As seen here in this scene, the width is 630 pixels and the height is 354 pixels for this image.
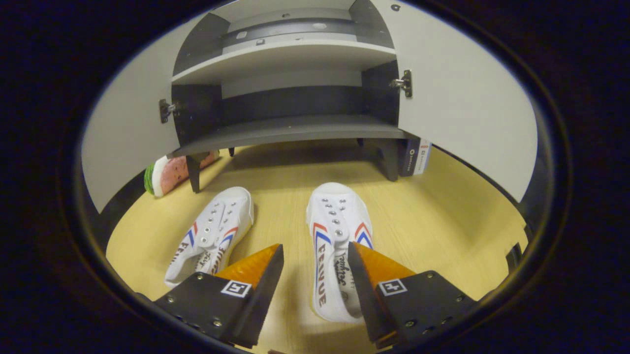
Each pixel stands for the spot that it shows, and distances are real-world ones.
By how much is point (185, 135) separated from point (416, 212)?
511mm

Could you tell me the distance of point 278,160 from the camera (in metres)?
0.433

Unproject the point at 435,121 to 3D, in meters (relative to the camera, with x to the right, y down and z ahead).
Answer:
(0.166, -0.093, 0.156)

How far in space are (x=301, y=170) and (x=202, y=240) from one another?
0.913 ft

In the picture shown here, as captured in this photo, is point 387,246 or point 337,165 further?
point 337,165

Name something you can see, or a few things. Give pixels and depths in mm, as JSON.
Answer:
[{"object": "bench", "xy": [433, 216], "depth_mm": 218}, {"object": "shoe cabinet", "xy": [290, 128], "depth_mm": 273}]

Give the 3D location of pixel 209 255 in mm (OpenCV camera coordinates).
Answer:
(-121, 96, 129)

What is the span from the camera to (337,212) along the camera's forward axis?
19.2cm

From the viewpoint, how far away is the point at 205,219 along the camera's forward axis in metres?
0.170

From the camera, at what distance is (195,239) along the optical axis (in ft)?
0.453

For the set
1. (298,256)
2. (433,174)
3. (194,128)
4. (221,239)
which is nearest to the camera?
(221,239)

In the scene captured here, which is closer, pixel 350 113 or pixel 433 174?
pixel 433 174

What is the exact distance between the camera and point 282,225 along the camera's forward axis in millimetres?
227

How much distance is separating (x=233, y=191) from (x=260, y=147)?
13.52 inches

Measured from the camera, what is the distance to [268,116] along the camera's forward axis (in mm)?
441

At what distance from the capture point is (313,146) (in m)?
0.511

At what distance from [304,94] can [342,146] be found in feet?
0.749

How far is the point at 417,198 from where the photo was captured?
26.3cm
